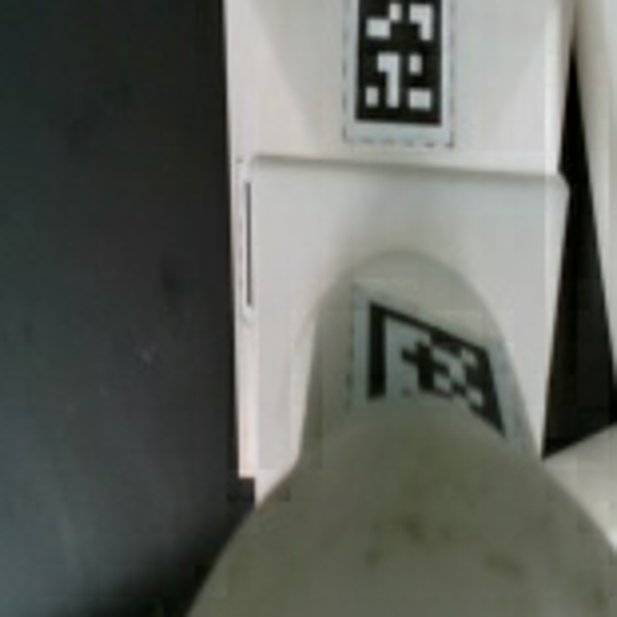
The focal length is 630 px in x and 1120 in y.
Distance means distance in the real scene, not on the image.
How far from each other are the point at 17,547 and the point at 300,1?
5.48 inches

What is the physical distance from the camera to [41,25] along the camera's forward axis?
182 mm

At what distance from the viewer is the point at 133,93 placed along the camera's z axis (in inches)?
7.17

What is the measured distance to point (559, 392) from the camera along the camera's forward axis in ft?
0.60

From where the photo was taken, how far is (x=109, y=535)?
0.21m

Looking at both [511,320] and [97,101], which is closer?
[511,320]

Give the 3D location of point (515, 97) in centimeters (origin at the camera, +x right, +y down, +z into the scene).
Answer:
(5.0, -2.9, 15.0)

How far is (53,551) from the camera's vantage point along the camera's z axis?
0.21 m

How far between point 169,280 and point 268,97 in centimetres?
5.2

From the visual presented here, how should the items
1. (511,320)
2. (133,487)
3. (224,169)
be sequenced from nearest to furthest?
(511,320), (224,169), (133,487)

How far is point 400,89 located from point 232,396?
77mm

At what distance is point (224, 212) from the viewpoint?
0.19 meters

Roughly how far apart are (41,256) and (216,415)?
0.06 m

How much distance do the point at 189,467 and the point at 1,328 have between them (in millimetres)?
60

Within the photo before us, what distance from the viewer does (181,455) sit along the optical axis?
202 mm

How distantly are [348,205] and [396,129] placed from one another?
0.066 ft

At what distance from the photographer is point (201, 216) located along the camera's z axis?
0.19 m

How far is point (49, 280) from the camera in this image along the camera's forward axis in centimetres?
19.5

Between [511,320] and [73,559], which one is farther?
[73,559]

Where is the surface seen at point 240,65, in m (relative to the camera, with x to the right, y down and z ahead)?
(-0.017, -0.034, 0.159)

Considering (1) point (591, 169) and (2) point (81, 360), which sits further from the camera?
(2) point (81, 360)

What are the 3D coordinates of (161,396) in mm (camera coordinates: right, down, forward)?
(-45, 15, 199)

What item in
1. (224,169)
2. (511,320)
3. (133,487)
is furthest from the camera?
(133,487)
